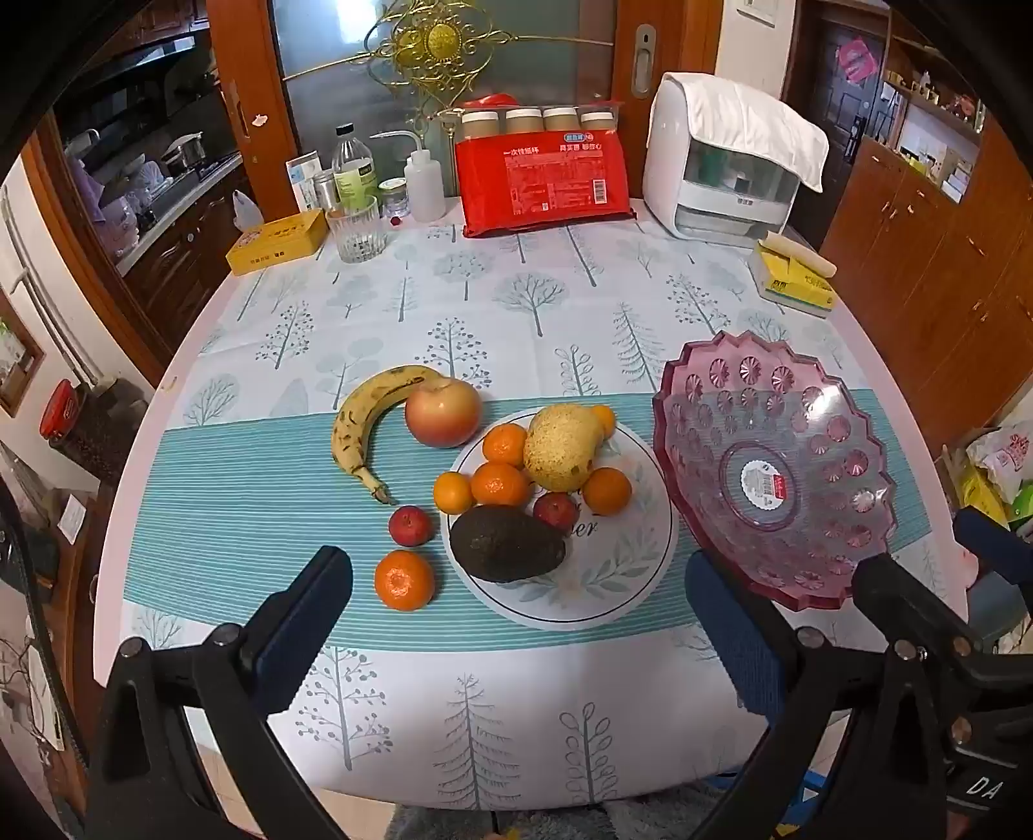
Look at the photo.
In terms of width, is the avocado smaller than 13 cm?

Yes.

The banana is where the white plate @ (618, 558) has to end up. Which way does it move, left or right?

left

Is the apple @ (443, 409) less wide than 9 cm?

Yes.

